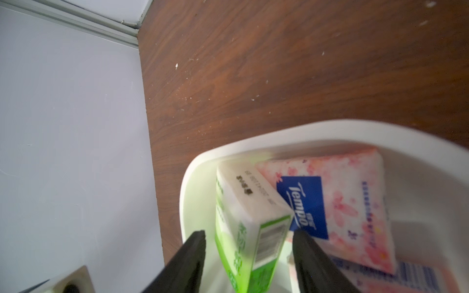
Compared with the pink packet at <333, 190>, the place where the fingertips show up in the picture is lower.
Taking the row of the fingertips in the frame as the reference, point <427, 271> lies below it.
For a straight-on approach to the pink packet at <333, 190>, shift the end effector 3.9 cm right and 3.5 cm up.
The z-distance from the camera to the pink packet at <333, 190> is 7.8 cm.
